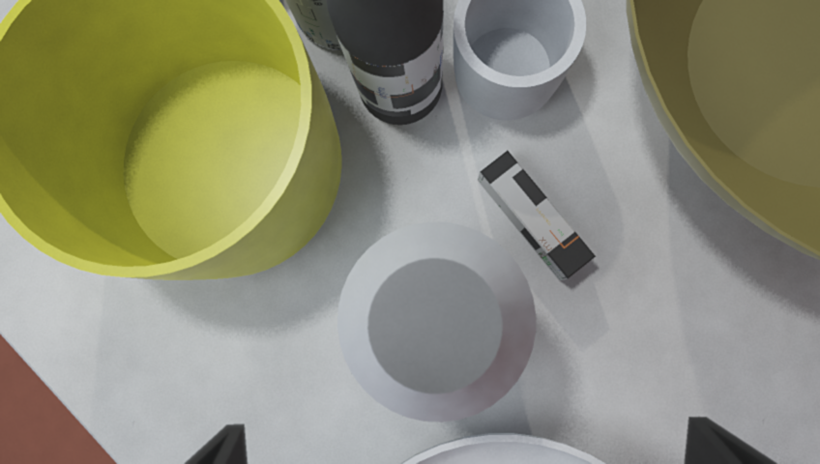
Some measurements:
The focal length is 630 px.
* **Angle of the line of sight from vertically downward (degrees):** 7°
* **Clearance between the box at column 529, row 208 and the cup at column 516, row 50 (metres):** 0.020 m
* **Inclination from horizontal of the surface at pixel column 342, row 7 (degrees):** 71°
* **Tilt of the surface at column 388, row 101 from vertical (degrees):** 0°
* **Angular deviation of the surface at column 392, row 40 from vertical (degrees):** 19°
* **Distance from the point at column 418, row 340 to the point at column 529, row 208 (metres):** 0.169 m
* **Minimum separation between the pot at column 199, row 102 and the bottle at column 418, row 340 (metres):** 0.039 m
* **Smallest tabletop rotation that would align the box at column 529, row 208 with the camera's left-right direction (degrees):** 52°
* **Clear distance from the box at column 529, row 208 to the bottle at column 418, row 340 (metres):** 0.028 m
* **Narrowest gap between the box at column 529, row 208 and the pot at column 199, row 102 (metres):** 0.068 m
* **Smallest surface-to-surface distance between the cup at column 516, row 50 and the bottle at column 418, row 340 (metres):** 0.072 m
